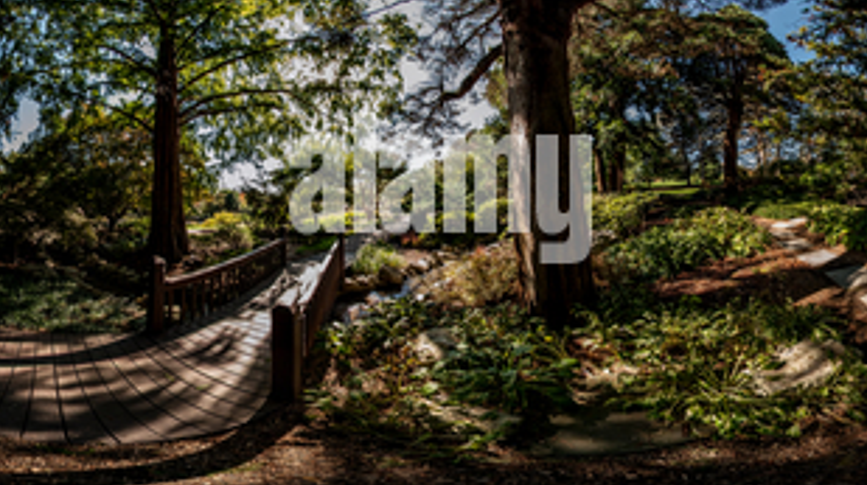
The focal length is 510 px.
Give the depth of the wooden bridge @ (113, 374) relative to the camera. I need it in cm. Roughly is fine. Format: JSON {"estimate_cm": 314}
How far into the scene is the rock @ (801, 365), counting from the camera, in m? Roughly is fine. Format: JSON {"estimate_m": 3.52}
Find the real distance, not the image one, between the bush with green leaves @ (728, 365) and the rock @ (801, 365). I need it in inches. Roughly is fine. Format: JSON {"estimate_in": 17}
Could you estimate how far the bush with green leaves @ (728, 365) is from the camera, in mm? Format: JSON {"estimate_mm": 3723}
